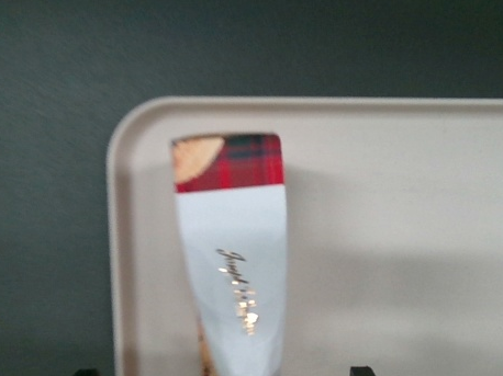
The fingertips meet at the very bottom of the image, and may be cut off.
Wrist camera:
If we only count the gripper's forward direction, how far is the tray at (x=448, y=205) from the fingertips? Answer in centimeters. about 8.7 centimeters
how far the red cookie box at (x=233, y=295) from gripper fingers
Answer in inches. about 1.4 inches
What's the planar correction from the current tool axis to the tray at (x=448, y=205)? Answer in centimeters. 12.3 centimeters right, 5.5 centimeters up
